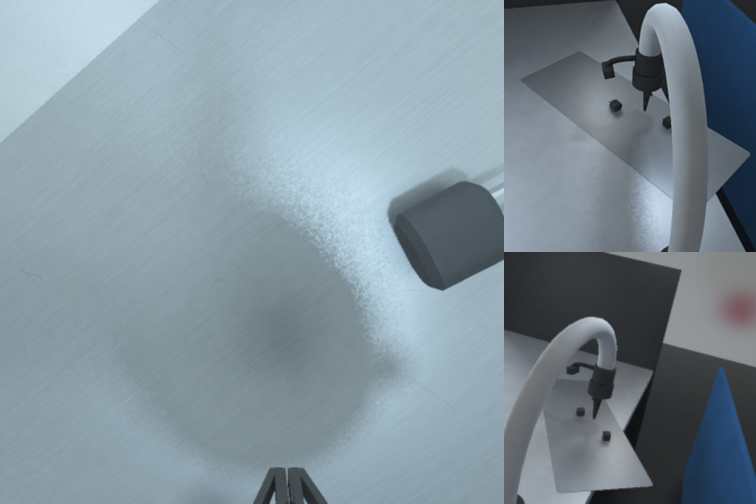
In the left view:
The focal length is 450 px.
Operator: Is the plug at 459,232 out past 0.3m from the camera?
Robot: no
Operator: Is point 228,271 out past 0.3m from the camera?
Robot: no
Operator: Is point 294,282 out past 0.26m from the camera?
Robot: no
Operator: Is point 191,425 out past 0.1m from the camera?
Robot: yes
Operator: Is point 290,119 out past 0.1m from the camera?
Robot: yes
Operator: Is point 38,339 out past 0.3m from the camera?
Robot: no
